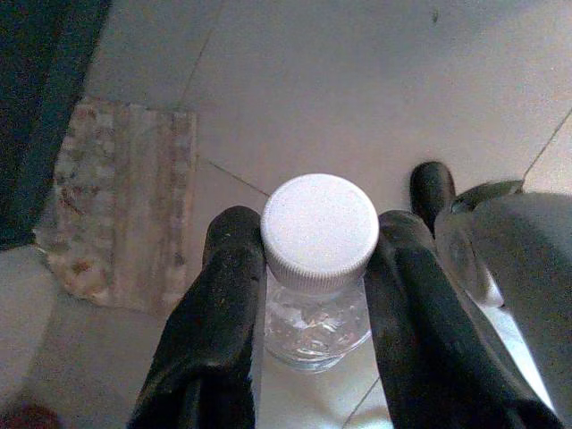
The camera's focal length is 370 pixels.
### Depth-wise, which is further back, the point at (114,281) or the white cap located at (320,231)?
the point at (114,281)

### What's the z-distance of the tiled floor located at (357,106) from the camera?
632 mm

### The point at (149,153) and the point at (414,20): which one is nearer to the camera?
the point at (414,20)

